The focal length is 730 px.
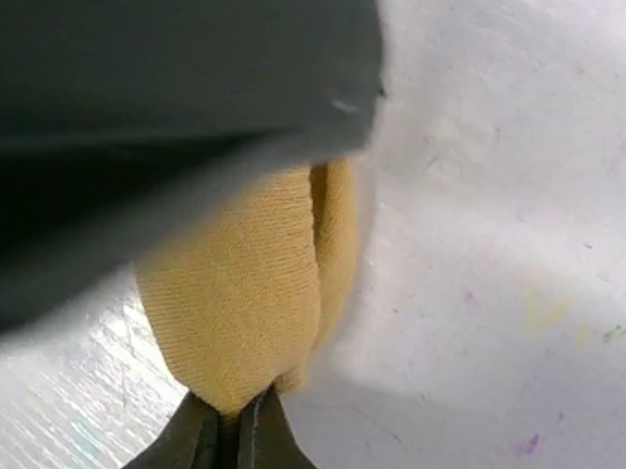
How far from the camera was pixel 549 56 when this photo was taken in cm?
14.4

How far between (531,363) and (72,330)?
0.096 m

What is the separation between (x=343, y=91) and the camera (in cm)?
7.7

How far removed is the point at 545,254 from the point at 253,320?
0.191 feet

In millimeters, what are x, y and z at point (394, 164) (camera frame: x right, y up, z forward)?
(16, 14, 147)

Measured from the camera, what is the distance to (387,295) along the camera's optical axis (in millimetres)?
145

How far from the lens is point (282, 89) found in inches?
2.60

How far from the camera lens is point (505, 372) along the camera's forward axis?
5.54 inches

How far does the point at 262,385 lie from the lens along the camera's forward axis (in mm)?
127

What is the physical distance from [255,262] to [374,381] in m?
0.039

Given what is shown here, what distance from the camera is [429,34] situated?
5.81 inches

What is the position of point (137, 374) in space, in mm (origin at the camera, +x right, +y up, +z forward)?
(-38, -30, 153)

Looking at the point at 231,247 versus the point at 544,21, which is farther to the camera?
the point at 544,21

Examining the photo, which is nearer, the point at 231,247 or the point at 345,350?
the point at 231,247

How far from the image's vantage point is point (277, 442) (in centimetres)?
10.5

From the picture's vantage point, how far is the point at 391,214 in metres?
0.146

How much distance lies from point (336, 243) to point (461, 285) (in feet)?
0.085

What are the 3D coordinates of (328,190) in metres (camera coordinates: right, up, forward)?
(0.003, 0.008, 0.140)

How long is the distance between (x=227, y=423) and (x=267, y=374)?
0.042ft

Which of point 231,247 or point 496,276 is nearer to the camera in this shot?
point 231,247
